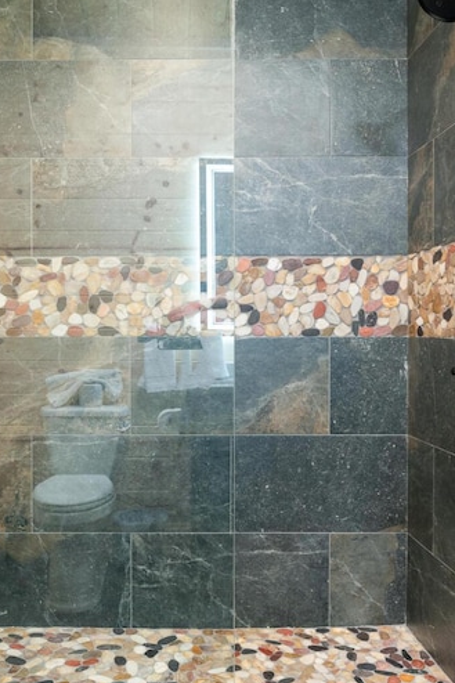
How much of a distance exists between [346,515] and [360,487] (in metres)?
0.11

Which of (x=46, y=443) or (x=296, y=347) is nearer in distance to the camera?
(x=46, y=443)

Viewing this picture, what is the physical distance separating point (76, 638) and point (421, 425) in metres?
1.35

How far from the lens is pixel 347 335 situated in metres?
2.26

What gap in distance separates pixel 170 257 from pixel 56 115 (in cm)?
35

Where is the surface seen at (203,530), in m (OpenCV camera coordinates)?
(-0.05, 0.37, 1.28)

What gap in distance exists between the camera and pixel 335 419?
225cm

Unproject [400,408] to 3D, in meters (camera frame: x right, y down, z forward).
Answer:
(0.60, 0.23, 2.28)

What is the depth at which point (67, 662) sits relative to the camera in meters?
1.23

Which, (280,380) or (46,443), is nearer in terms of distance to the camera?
(46,443)

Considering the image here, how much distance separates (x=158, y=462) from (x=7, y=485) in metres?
0.30

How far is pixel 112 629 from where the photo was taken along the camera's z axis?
1251 mm

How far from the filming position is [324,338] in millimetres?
2247

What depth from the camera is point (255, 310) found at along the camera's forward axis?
2236 millimetres

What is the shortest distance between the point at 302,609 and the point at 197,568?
3.73 feet

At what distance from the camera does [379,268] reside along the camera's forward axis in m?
2.28

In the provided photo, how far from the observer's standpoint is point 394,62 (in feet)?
7.38

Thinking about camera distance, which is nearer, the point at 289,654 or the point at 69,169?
the point at 69,169

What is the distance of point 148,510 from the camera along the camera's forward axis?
1257mm

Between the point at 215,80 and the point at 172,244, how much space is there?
1.10 feet

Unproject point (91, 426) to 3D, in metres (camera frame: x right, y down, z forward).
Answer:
(-0.27, 0.17, 1.24)
